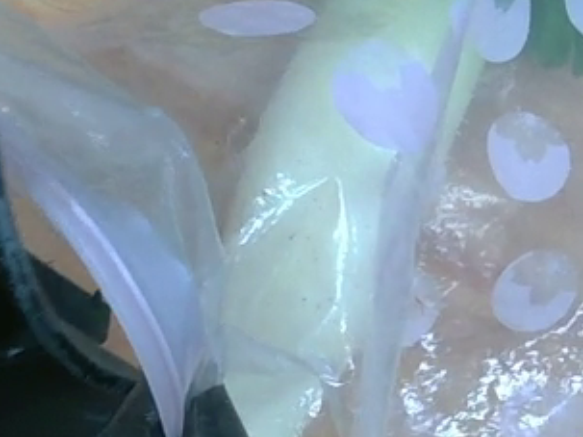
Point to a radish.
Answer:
(314,233)

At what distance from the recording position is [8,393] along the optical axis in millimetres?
116

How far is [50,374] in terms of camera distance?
0.393 feet

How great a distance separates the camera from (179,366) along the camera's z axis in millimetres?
119

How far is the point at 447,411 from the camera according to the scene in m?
0.261
